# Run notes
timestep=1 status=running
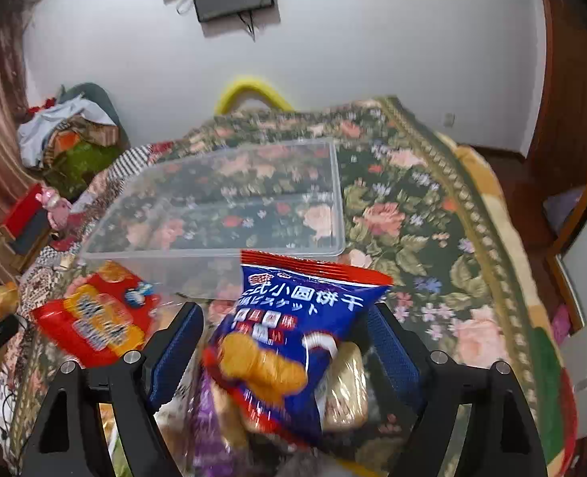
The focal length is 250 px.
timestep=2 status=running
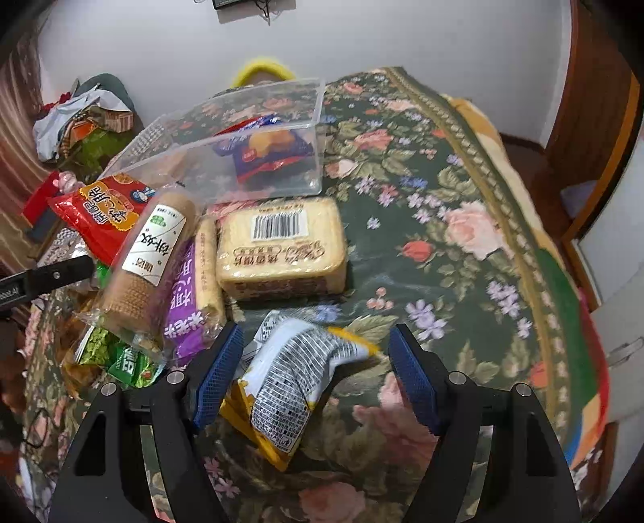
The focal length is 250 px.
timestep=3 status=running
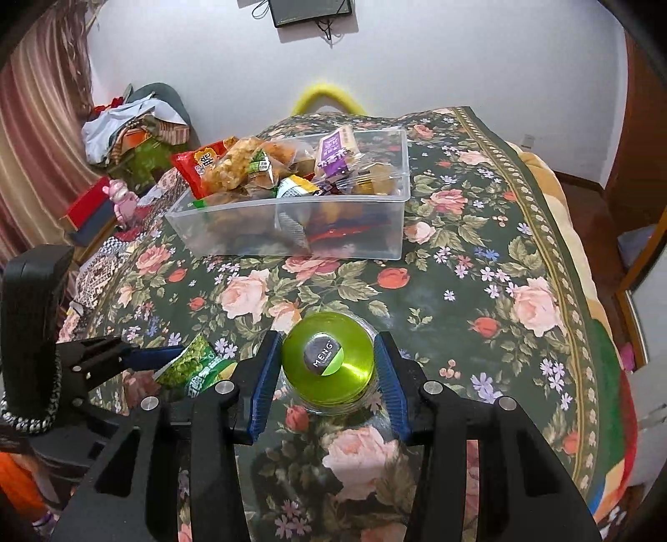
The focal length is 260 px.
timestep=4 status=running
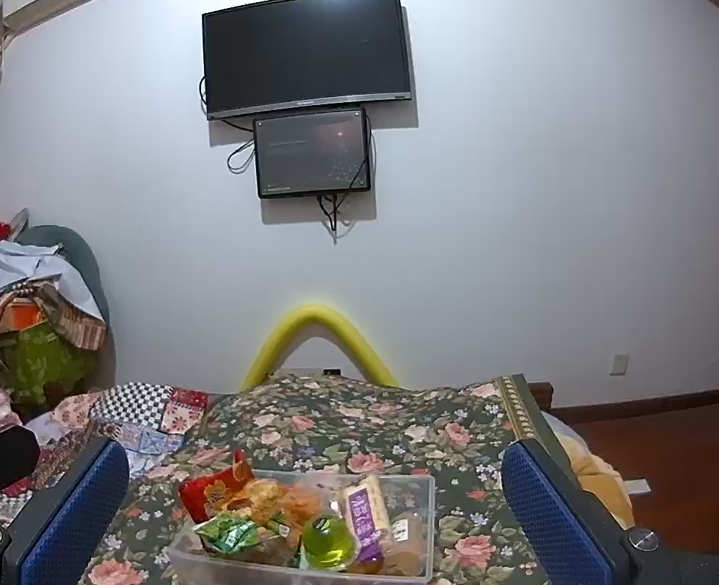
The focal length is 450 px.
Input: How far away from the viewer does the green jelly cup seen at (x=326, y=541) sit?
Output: 35.8cm
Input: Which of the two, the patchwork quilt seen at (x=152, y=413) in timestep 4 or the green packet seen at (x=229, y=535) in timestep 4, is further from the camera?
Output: The patchwork quilt
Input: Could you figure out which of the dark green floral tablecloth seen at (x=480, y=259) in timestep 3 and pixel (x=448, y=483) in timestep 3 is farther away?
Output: The dark green floral tablecloth seen at (x=480, y=259) in timestep 3
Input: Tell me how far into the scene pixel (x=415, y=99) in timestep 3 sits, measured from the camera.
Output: 109.8cm
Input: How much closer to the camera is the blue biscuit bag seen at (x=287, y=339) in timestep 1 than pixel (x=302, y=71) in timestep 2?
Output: 96.8cm
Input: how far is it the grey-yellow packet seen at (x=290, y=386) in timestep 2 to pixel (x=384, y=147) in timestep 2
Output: 24.7cm
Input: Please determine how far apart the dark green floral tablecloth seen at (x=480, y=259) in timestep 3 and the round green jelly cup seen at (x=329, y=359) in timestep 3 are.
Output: 17.7cm
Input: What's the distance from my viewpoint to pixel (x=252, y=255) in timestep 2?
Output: 13.7cm
